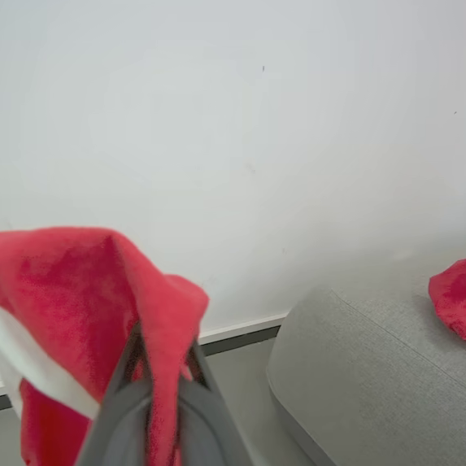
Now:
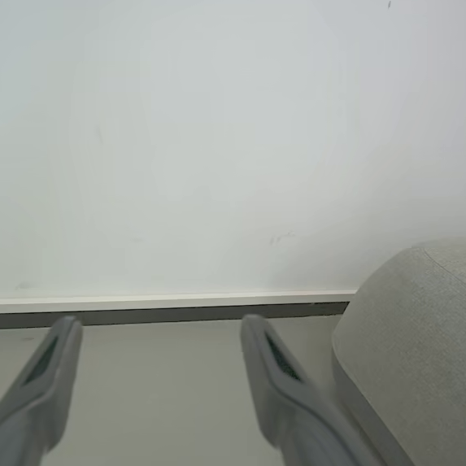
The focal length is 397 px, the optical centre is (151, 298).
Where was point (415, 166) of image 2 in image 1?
[311, 200]
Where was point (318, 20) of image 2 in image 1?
[200, 91]
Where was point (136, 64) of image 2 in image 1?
[33, 154]
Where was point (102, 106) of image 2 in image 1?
[5, 197]
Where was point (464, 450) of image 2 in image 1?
out of view
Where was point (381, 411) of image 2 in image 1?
[320, 442]
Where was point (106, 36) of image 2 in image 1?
out of view
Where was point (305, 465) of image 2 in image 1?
on the gripper
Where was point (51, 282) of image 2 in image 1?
out of view
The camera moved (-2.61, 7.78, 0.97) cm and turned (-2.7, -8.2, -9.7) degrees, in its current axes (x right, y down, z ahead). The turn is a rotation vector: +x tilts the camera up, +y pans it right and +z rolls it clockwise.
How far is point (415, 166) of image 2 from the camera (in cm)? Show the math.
In image 1: (311, 200)
Lens distortion: too large to triangulate
Depth by eye ≈ 72.1 cm
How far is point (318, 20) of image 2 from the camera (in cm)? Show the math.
In image 1: (200, 91)
Lens distortion: too large to triangulate
Depth by eye ≈ 54.2 cm
